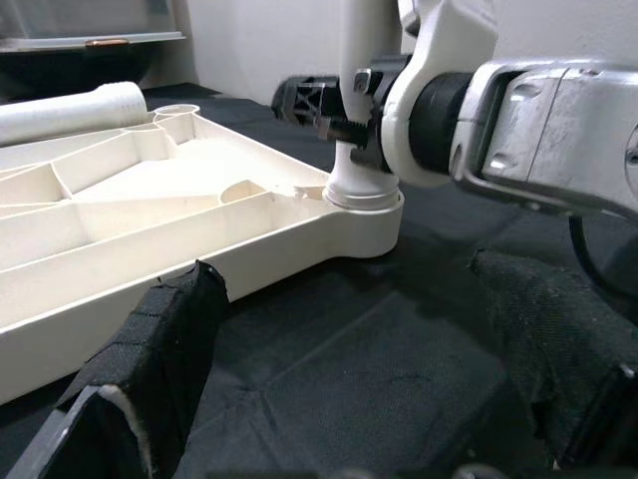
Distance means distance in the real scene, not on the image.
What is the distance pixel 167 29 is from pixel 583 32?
2.456ft

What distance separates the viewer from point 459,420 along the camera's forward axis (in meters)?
0.17

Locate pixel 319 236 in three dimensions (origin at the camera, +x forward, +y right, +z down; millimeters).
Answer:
(262, -4, -3)

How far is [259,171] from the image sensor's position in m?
0.39

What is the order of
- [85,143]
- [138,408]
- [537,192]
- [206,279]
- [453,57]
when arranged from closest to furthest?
[138,408], [206,279], [537,192], [453,57], [85,143]

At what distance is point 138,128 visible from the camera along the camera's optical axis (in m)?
0.46

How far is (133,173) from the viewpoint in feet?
1.35

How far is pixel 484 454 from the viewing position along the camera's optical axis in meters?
0.16

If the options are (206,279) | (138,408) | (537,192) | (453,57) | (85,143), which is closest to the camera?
(138,408)

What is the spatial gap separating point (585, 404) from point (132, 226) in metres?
0.29

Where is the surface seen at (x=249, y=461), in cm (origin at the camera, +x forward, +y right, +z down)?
(15.6, -2.9, 8.6)

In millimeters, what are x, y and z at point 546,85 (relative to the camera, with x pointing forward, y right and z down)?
(134, 74, -52)

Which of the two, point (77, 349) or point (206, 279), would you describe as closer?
point (206, 279)

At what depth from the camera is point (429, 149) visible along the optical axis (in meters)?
0.18

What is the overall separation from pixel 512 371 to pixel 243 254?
165 mm

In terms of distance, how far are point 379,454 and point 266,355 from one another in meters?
0.07

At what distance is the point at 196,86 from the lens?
86.3 cm

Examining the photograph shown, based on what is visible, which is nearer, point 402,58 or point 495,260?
point 495,260

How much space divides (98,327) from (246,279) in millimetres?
80

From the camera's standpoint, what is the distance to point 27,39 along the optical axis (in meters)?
0.68

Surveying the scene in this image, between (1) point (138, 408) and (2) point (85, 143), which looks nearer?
(1) point (138, 408)

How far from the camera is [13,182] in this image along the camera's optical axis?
1.060 feet

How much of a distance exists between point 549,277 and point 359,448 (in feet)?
0.38
